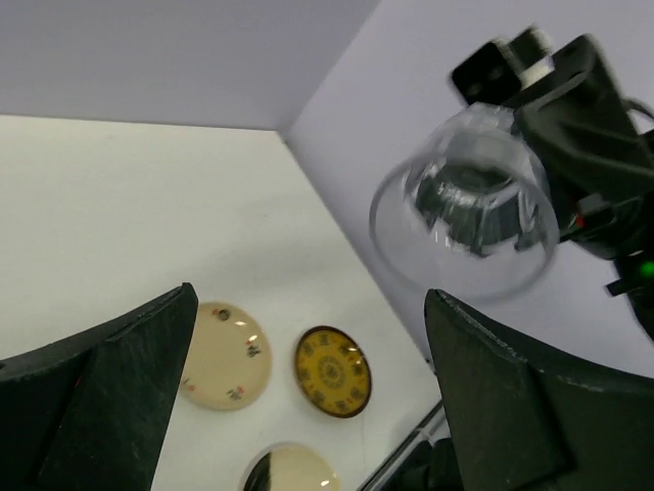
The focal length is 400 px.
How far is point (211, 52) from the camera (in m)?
0.672
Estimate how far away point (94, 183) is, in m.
0.592
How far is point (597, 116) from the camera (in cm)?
20.3
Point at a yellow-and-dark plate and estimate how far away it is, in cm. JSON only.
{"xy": [332, 370], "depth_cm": 65.5}
